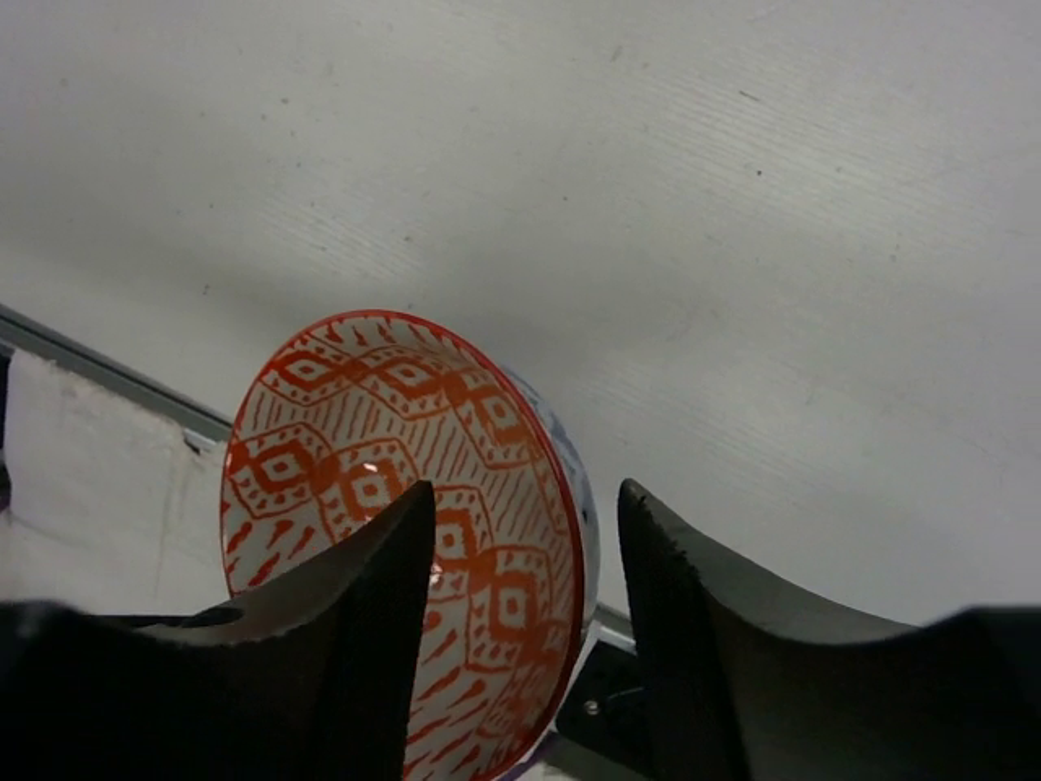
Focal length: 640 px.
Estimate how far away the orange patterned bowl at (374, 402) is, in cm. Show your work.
Physical span ≈ 12.1 cm
Edges: (261, 371), (564, 689)
Span in pixels = √((564 - 261)² + (689 - 371)²) = 439 px
Distance = focal length × physical span / span in pixels = 640 × 12.1 / 439 = 17.6 cm
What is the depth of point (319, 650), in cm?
6.8
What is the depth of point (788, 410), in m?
0.32
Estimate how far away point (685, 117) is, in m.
0.29
